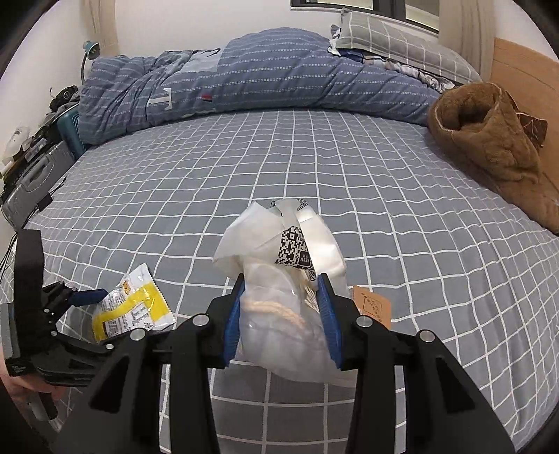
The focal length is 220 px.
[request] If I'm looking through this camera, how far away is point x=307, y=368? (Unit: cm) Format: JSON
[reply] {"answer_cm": 9.0}
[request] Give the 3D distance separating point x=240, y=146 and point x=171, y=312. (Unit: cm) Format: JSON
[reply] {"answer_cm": 39.1}
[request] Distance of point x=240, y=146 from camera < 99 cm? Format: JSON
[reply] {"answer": true}
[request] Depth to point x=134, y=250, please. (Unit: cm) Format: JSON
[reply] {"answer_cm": 25.3}
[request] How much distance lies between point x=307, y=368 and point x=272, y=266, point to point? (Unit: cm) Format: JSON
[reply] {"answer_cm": 5.5}
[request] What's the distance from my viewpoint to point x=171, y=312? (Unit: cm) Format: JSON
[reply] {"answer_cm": 19.3}
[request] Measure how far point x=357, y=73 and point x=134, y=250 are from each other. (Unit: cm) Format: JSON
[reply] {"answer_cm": 73.5}
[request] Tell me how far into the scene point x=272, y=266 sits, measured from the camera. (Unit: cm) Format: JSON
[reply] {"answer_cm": 10.4}
